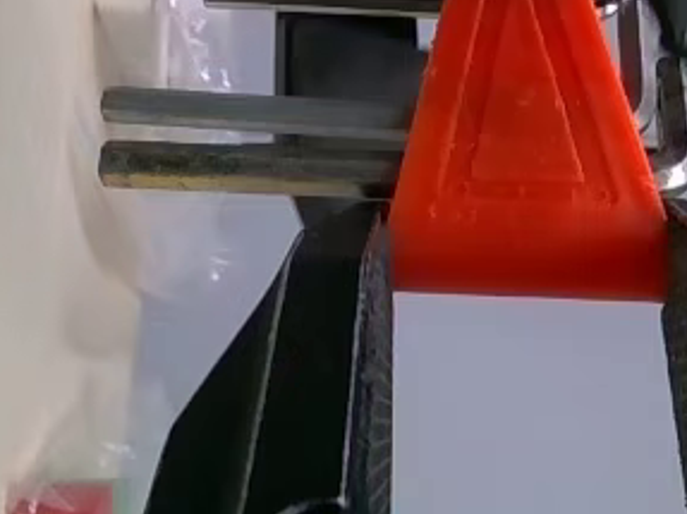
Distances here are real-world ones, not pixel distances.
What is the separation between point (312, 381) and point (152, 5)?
1.644 ft

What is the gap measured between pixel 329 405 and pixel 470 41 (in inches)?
2.28

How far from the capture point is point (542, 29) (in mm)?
108

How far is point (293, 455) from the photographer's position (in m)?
0.06

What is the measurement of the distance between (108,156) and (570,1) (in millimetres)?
56

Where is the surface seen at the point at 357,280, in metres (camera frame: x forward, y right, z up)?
(0.077, 0.001, -0.002)

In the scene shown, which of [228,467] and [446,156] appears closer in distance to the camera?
[228,467]

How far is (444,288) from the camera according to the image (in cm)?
9.5

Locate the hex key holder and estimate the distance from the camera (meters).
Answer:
[523,139], 0.100 meters

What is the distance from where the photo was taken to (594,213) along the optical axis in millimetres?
92

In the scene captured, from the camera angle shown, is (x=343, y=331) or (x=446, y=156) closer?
(x=343, y=331)

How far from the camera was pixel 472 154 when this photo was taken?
99mm

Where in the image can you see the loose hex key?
[681,130]

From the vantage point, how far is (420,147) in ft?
0.33

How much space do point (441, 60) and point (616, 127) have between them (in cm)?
2.1

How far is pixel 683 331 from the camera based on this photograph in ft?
0.28

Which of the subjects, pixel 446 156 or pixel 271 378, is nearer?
pixel 271 378

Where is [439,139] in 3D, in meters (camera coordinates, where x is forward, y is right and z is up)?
(0.102, 0.010, 0.013)

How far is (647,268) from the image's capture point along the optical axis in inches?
3.54
